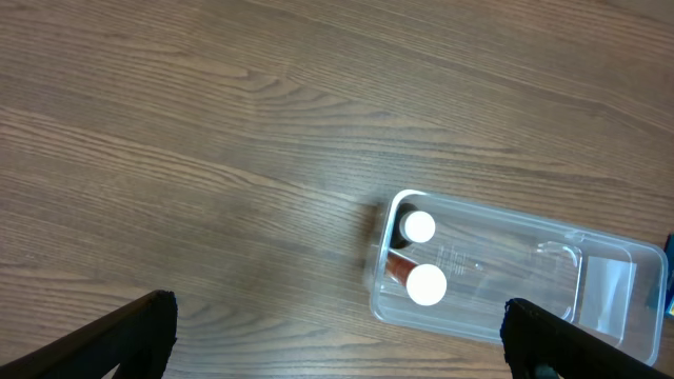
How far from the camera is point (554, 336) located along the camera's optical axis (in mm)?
74

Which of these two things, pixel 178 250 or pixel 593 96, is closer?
pixel 178 250

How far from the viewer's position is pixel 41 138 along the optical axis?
38.4 centimetres

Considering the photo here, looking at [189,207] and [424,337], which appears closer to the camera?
[189,207]

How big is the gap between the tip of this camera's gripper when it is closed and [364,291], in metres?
0.341

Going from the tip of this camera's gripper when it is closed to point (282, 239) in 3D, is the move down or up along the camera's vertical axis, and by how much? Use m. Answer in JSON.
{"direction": "down", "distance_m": 0.026}

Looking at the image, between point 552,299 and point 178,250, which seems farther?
point 552,299

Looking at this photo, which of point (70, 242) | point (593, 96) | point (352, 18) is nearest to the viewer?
point (70, 242)

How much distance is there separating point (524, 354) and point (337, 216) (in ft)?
1.125

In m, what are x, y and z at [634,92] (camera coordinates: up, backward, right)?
(0.145, -0.500, 0.437)

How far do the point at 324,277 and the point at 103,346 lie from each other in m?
0.358

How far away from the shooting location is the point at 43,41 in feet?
1.287

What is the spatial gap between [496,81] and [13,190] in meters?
0.606

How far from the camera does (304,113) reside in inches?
16.87

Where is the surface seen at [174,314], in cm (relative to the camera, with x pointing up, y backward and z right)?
(-3.5, -9.5, -4.6)

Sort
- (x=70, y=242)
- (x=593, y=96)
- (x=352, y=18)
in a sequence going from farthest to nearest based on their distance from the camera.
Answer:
(x=593, y=96)
(x=352, y=18)
(x=70, y=242)

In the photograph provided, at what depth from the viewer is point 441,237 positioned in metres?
0.441

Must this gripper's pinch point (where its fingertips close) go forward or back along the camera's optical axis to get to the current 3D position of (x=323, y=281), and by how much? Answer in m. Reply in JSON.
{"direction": "forward", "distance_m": 0.320}

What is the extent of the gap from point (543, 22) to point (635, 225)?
1.047 ft

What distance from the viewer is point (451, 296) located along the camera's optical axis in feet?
1.432

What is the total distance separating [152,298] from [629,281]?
0.608 meters

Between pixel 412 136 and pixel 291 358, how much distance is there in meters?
0.312

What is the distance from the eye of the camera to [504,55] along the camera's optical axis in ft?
1.557

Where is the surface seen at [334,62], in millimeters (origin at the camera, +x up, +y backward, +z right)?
(164, -439, -6)

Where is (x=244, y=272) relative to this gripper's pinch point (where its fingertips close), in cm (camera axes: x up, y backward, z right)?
(-6.3, -30.9, -11.0)

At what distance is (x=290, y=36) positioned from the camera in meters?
0.434

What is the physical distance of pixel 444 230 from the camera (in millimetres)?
442
